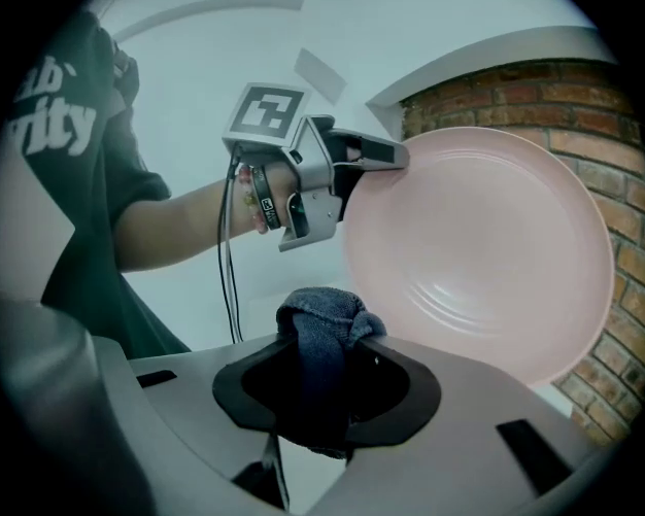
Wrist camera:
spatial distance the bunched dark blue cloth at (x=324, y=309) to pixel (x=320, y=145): 12.3 cm
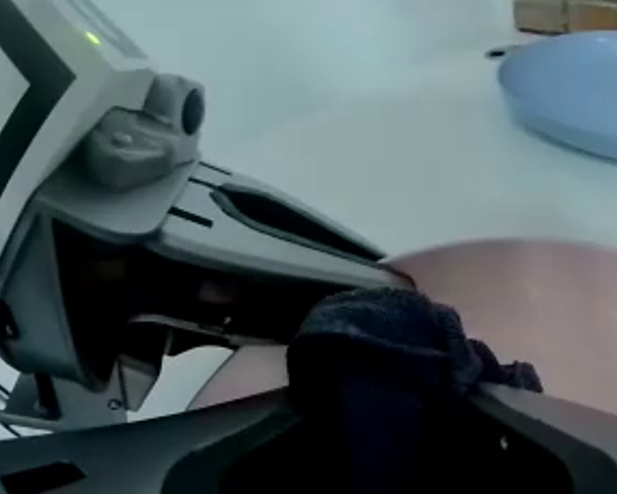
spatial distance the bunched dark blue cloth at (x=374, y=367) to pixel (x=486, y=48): 49.2 cm
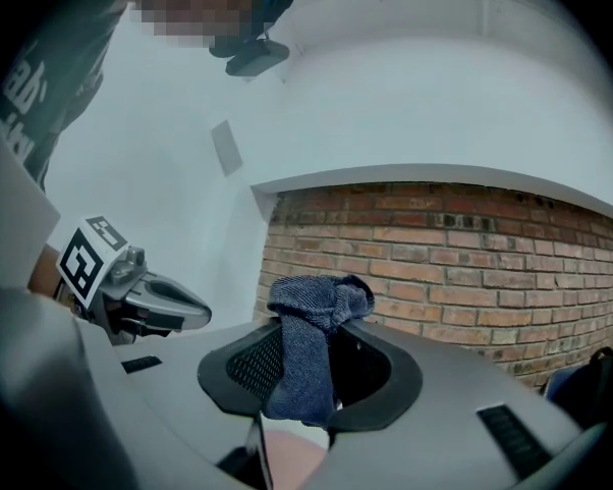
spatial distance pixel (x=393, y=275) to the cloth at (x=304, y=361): 45.3 cm
